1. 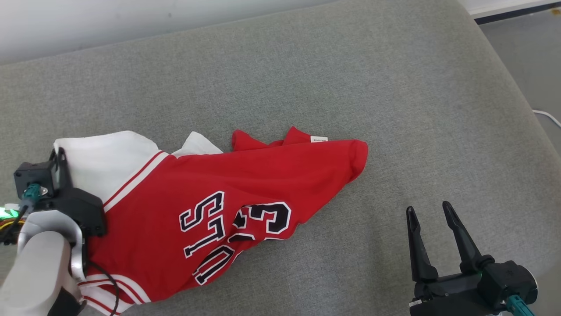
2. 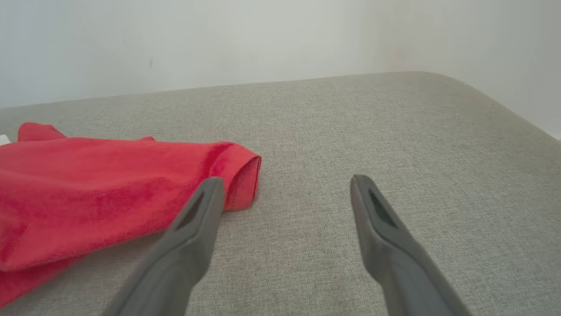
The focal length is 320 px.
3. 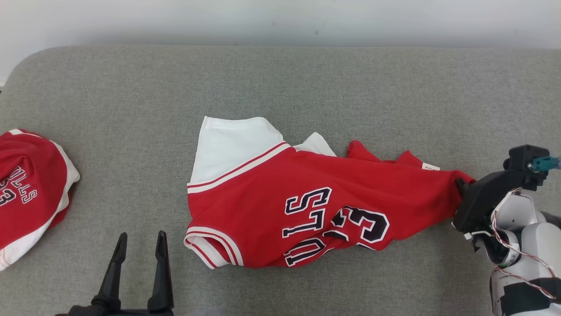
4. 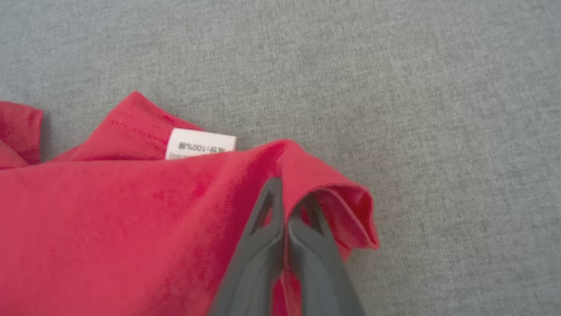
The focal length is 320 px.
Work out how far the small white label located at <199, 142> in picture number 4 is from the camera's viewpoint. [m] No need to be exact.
0.13
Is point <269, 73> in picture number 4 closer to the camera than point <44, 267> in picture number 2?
Yes.
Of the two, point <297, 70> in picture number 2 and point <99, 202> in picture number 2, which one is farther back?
point <297, 70> in picture number 2
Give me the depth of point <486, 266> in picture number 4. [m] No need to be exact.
0.11
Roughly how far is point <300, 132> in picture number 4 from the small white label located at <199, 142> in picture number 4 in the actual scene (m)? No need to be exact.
0.04
